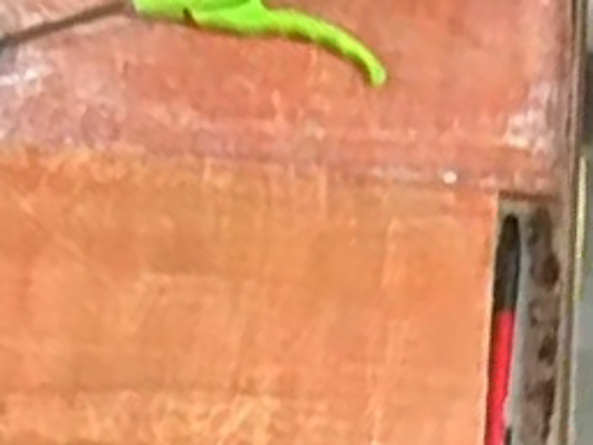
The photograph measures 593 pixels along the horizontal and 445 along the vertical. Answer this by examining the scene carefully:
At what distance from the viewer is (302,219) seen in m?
0.628

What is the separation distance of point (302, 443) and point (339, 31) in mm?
191

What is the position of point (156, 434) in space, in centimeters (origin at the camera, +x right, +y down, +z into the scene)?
(-5.9, 8.9, 59.0)

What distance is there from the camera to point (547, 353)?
622mm

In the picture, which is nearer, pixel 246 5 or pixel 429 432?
pixel 429 432

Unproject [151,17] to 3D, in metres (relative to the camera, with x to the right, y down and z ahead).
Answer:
(-0.067, -0.095, 0.663)

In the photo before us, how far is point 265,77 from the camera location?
658mm

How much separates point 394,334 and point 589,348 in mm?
731

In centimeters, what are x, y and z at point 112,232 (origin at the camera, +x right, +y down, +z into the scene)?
(-8.1, 0.5, 62.5)

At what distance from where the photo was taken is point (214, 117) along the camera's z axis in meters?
0.650

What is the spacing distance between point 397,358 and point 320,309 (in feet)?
0.129

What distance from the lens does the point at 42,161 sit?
64.1 cm

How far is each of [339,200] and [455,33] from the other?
10.0cm

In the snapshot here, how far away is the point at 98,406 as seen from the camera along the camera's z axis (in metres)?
0.592

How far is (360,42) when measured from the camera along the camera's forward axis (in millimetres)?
652

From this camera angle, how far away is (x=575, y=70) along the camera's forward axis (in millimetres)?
658

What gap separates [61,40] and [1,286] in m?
0.125

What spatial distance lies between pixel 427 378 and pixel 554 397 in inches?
2.37

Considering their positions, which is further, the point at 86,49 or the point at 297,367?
the point at 86,49

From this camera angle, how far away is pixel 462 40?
66.0 cm
